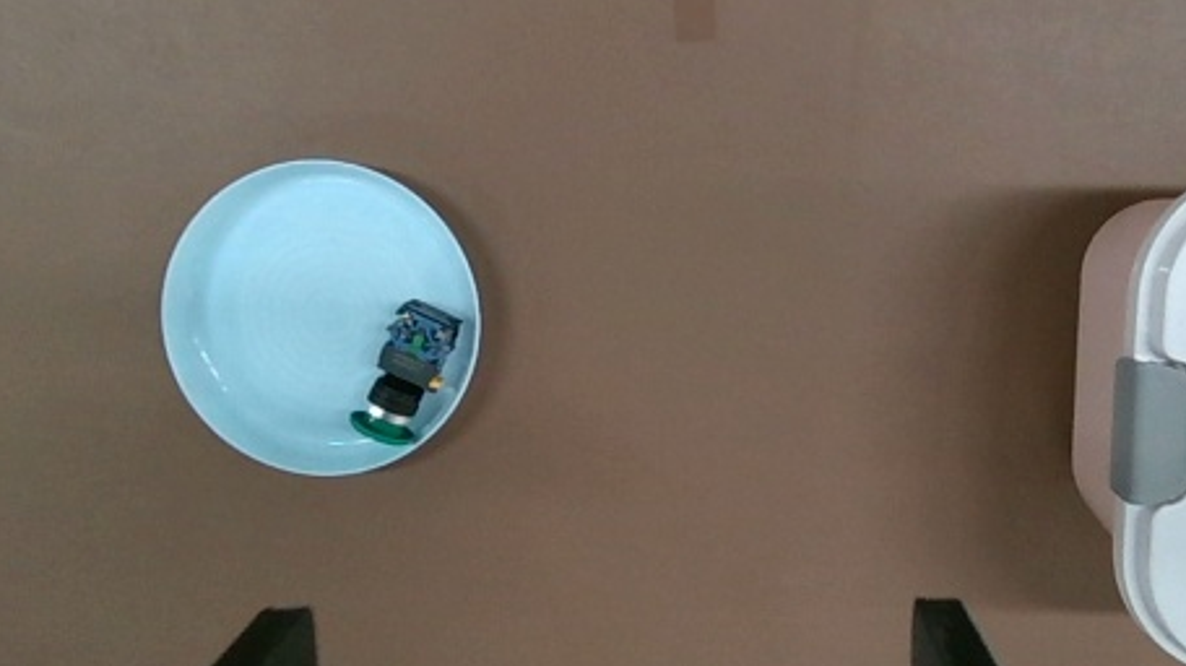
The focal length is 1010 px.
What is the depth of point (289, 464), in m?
0.587
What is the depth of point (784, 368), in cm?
59.8
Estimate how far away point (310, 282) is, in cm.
59.5
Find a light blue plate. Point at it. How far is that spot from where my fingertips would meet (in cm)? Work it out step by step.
Where the fingertips would meet: at (621, 618), depth ≈ 16.4 cm
Light blue plate: at (292, 271), depth ≈ 59.5 cm
Ahead = object depth - fingertip depth = 59.5 - 16.4 = 43.1 cm
Right of the fingertips ≈ -22.1 cm
Down from the fingertips ≈ -4.2 cm
Straight-line distance = √(ahead² + right² + down²) = √(43.1² + (-22.1)² + (-4.2)²) = 48.6 cm
